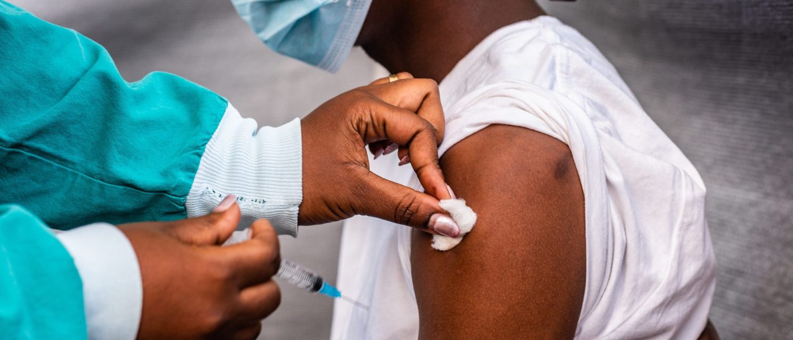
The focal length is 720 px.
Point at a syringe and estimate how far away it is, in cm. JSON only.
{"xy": [299, 275], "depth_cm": 39.6}
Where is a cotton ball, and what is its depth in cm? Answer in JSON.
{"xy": [461, 220], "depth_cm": 38.1}
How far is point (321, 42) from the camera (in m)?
0.554
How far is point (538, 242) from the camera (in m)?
0.386
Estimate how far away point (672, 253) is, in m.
0.431
